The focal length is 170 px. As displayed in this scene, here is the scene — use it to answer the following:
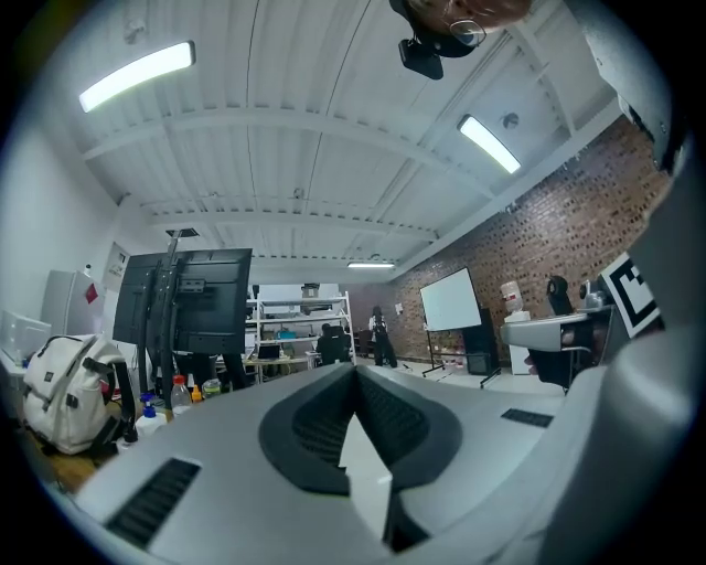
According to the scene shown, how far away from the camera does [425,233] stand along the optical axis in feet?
11.750

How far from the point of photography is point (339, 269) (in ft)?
15.780

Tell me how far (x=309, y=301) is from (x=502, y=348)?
402.6 cm

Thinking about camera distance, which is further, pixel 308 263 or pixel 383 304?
pixel 383 304

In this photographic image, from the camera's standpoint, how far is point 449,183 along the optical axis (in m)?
2.245

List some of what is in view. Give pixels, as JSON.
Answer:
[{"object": "backpack", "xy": [62, 392]}]

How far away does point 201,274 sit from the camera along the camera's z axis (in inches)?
35.84

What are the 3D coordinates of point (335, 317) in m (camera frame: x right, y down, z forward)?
(-0.393, 0.902, 3.992)

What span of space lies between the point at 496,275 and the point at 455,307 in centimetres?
95.9

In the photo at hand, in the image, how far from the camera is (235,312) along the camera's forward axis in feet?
2.998

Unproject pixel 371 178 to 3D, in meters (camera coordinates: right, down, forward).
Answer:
(0.266, -1.424, 2.102)

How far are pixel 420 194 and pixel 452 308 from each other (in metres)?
2.012

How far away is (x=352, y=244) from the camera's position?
3875 millimetres

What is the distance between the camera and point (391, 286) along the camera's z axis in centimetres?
543.4

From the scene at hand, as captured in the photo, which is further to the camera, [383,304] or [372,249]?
[383,304]

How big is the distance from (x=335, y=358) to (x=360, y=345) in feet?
13.352

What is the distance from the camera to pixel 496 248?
2350mm

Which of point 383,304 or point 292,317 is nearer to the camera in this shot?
point 292,317
